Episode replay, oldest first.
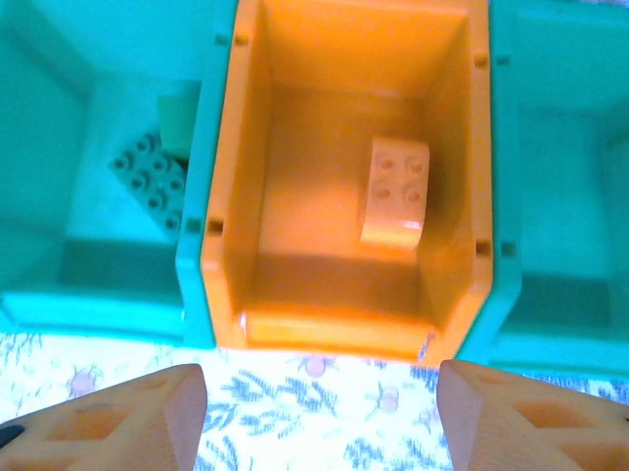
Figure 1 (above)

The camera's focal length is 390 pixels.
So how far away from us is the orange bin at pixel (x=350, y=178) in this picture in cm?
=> 24.3 cm
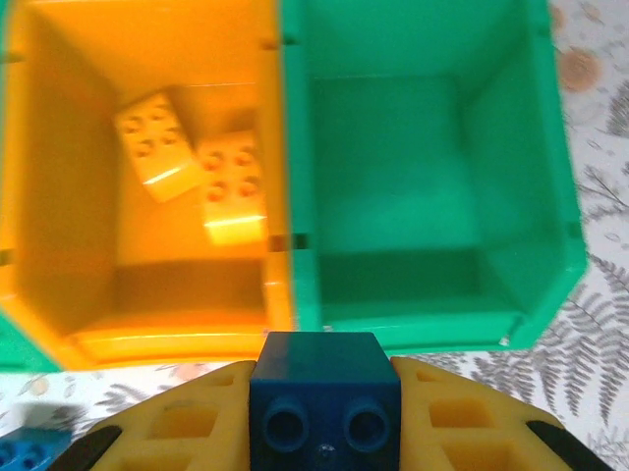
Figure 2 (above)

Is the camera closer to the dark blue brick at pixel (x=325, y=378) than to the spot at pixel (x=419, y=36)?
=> yes
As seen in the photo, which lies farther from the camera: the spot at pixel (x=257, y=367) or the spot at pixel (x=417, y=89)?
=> the spot at pixel (x=417, y=89)
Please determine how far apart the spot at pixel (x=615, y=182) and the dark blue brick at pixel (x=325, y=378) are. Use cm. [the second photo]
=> 25.5 cm
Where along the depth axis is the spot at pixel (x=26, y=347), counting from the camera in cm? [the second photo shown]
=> 18.0 cm
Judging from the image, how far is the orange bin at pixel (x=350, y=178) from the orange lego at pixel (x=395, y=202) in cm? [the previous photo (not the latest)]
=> 5.1 cm
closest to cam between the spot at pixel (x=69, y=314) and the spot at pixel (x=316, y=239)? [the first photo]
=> the spot at pixel (x=69, y=314)
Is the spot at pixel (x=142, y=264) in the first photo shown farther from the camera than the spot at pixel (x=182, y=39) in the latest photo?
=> yes
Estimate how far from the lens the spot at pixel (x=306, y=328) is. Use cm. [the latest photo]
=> 17.4 cm
